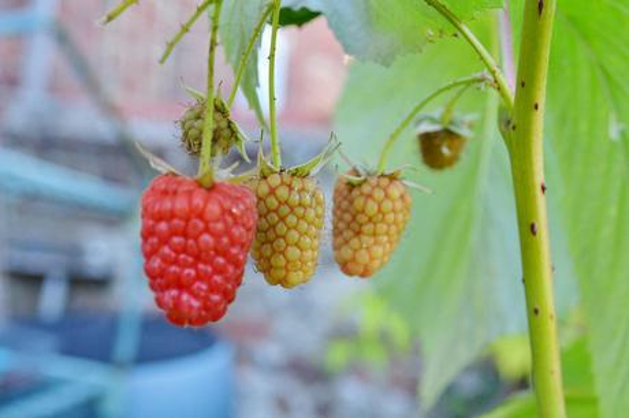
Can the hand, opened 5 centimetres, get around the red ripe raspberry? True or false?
true

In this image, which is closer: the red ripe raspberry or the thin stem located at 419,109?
red ripe raspberry

